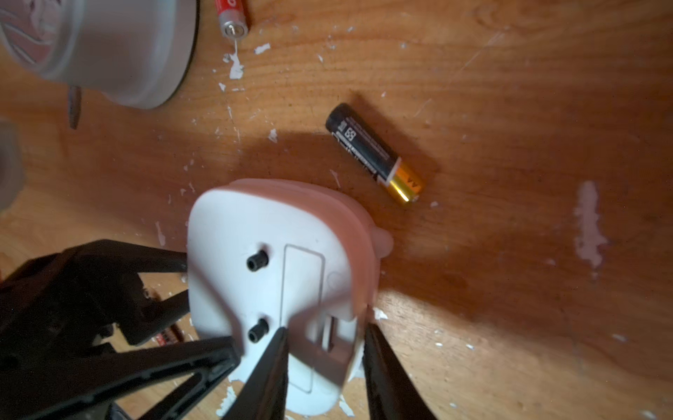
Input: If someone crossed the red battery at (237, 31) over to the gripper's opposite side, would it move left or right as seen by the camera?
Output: right
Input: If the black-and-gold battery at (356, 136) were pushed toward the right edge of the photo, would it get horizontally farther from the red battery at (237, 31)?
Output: yes
